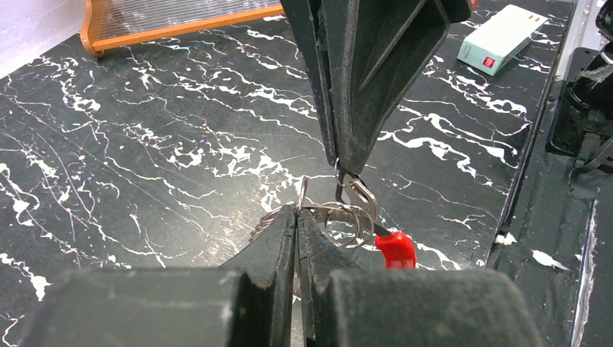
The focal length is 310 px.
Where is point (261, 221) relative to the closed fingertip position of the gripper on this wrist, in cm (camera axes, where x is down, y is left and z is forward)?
(2.5, 3.5, 14.7)

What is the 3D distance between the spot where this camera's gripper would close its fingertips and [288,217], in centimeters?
2.4

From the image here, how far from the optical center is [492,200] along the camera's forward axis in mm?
313

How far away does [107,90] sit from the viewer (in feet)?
1.471

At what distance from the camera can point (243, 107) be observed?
41.0cm

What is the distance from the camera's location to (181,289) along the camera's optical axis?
3.2 centimetres

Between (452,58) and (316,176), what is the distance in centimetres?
27.4

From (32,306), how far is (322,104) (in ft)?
1.091

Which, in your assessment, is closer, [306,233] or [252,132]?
[306,233]

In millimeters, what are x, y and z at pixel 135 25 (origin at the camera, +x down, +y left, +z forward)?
(-250, 274, 513)

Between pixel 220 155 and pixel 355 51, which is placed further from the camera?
pixel 220 155

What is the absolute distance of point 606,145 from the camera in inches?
12.97

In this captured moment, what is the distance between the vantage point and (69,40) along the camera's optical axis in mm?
529

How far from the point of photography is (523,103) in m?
0.383

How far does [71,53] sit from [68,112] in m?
0.148

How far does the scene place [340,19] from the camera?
11.1cm

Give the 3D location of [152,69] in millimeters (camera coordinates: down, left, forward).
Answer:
(-161, 224, 467)

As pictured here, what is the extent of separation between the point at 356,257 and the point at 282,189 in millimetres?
105

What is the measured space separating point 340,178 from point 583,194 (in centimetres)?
31.3

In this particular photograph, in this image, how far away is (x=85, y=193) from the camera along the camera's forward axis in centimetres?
35.0

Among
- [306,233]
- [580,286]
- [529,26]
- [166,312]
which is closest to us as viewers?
[166,312]

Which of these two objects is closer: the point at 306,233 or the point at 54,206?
the point at 306,233

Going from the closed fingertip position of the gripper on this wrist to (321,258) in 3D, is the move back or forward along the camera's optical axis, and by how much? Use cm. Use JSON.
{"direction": "back", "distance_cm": 6.6}

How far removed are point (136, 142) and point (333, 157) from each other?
13.10 inches

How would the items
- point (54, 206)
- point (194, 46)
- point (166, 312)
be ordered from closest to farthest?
point (166, 312) < point (54, 206) < point (194, 46)

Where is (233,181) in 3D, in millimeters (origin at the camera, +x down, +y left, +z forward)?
(6, 75, 346)

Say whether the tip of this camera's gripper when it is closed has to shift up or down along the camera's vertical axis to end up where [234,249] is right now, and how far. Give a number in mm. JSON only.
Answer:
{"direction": "down", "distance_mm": 53}
